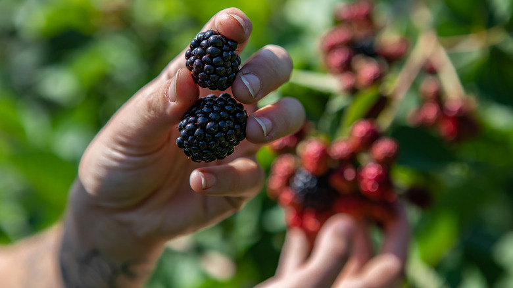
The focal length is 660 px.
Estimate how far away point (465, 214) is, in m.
0.31
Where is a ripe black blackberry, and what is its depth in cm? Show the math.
Position in the image: (212, 128)
Edge pixels: (185, 152), (240, 103)
Apparent size = sqrt((240 - 185)^2 + (152 - 103)^2) = 74 px
Real size: about 2.3 cm
Distance = focal length * real size / apparent size = 660 * 2.3 / 74 = 20.5 cm
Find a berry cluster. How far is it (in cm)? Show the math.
Position in the image: (337, 178)
Edge pixels: (271, 196), (396, 157)
Apparent size = sqrt((396 - 271)^2 + (196 - 157)^2) = 131 px
Real size: about 5.5 cm
Distance = focal length * real size / apparent size = 660 * 5.5 / 131 = 27.7 cm
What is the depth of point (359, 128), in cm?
26.9
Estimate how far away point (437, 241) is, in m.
0.31
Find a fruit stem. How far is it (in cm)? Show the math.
Position in the image: (408, 76)
Edge pixels: (381, 129), (431, 30)
Apparent size = sqrt((431 - 381)^2 + (129 - 30)^2) = 111 px
Real size: about 5.0 cm
Distance = focal length * real size / apparent size = 660 * 5.0 / 111 = 29.7 cm
